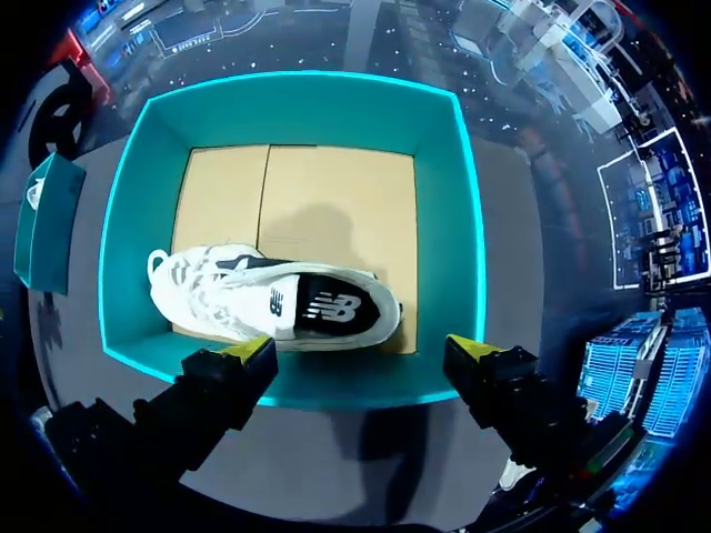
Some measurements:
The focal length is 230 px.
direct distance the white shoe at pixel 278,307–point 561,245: 536 mm
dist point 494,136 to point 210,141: 509 mm
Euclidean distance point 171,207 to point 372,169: 299 mm
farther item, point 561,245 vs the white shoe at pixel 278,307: Point 561,245
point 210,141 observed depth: 267 mm
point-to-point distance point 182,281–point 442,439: 431 mm
